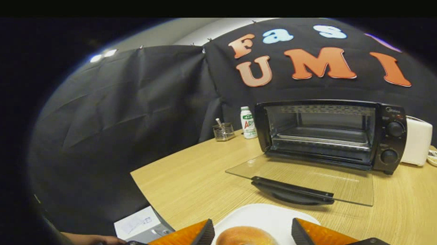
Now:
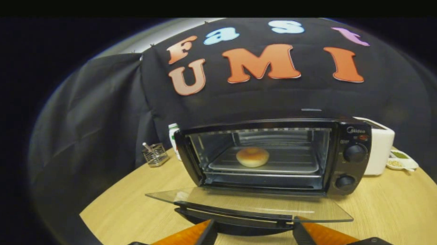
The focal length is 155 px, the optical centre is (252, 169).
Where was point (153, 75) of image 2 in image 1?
[220, 67]
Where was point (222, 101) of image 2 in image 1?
[287, 94]
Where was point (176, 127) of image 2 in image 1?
[246, 109]
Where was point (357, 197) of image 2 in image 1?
[395, 180]
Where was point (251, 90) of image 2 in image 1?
[314, 86]
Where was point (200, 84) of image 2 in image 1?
[267, 78]
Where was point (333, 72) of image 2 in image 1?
[384, 75]
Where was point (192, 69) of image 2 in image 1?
[258, 64]
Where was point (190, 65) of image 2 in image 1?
[256, 60]
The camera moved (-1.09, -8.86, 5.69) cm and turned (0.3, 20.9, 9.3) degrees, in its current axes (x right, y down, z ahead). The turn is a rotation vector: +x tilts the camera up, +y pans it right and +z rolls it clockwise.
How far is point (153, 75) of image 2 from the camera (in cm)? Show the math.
Same point in image 1: (220, 67)
Lens distortion: too large to triangulate
Depth by eye ≈ 77.6 cm
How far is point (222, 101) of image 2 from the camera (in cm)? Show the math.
Same point in image 1: (287, 94)
Lens distortion: too large to triangulate
Depth by eye ≈ 83.7 cm
